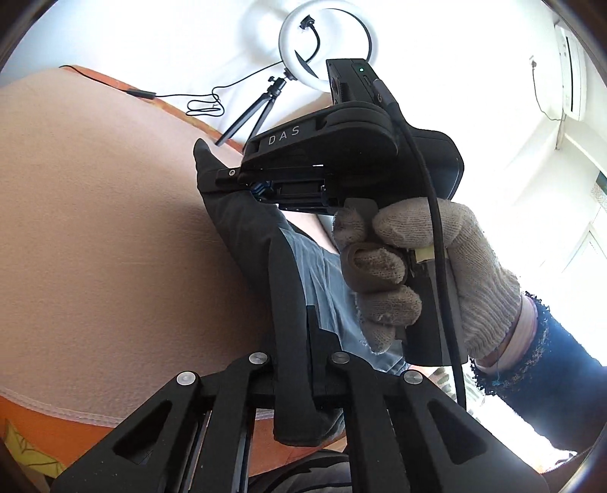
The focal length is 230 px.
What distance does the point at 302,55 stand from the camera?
0.401m

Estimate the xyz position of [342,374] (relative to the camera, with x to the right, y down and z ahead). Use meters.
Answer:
(0.015, 0.043, 0.073)

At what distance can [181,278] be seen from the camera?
0.169 metres

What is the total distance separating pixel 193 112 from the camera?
432 mm

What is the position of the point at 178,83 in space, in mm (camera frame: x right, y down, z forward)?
(-271, -377, 370)

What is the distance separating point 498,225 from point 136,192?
5.727ft

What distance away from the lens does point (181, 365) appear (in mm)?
122

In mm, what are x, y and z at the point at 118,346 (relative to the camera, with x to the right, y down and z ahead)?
(-105, 55, 97)

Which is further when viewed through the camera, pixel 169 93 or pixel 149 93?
pixel 169 93

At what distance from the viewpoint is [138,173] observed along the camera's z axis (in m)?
0.200

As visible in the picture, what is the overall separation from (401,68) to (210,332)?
2.395 ft

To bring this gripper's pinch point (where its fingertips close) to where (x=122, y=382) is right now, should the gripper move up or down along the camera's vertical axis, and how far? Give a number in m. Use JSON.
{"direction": "down", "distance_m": 0.037}

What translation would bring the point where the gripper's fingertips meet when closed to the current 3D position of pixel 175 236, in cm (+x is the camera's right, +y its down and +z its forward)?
(-11.3, -4.9, 6.2)

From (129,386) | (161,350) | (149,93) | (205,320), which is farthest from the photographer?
(149,93)

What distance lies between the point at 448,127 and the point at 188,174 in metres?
0.862

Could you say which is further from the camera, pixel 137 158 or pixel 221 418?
pixel 137 158

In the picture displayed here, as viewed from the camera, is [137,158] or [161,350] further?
[137,158]

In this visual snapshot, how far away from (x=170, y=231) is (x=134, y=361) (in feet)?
0.409

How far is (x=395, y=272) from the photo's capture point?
4.21 inches

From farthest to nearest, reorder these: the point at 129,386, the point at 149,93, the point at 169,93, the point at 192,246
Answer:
1. the point at 169,93
2. the point at 149,93
3. the point at 192,246
4. the point at 129,386

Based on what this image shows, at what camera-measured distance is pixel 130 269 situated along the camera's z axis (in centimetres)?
13.5

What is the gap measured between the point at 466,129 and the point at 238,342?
1.026 metres

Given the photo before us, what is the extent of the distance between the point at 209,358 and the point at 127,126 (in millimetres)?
319

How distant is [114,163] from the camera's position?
17.7 cm

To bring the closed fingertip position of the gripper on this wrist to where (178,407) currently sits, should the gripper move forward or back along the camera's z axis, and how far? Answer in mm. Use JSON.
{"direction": "back", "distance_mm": 80}

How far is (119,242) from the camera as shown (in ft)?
0.458

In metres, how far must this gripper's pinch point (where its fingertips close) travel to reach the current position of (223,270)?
0.111
